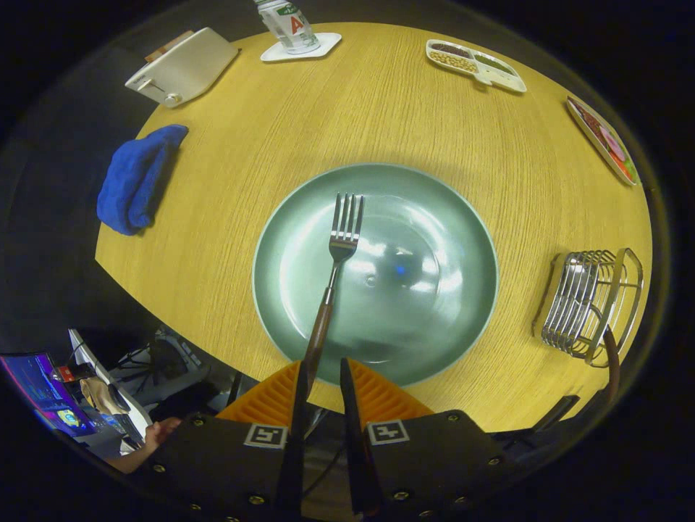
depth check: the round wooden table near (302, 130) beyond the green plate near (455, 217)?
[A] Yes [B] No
A
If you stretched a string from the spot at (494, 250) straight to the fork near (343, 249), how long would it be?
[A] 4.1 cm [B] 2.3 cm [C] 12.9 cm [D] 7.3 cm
C
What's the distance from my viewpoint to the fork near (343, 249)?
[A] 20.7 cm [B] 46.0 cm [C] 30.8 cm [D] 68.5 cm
A
